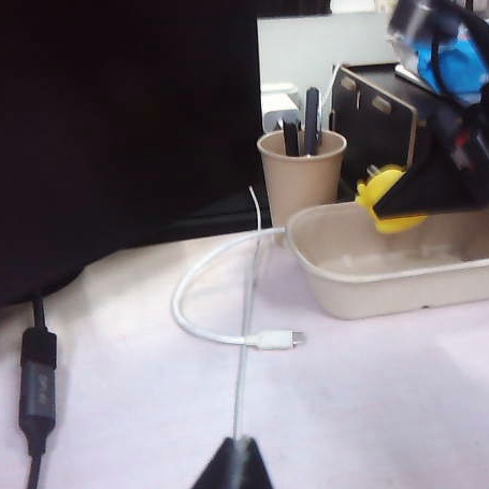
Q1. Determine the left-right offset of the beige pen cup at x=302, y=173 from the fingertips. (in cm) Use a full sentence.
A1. The left/right displacement of the beige pen cup at x=302, y=173 relative to the tool tip is 1.7 cm right.

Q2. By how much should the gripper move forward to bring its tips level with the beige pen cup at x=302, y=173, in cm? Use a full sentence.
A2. The fingertips would draw even with the beige pen cup at x=302, y=173 after a forward move of 31.0 cm.

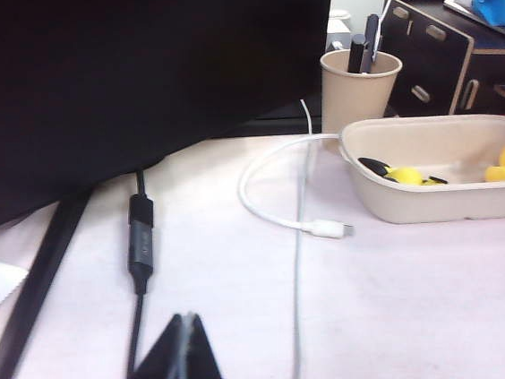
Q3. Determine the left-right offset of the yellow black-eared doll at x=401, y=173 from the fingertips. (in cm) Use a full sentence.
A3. The left/right displacement of the yellow black-eared doll at x=401, y=173 relative to the tool tip is 15.3 cm right.

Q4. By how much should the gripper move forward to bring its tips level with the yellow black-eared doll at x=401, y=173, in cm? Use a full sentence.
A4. The fingertips would draw even with the yellow black-eared doll at x=401, y=173 after a forward move of 23.3 cm.

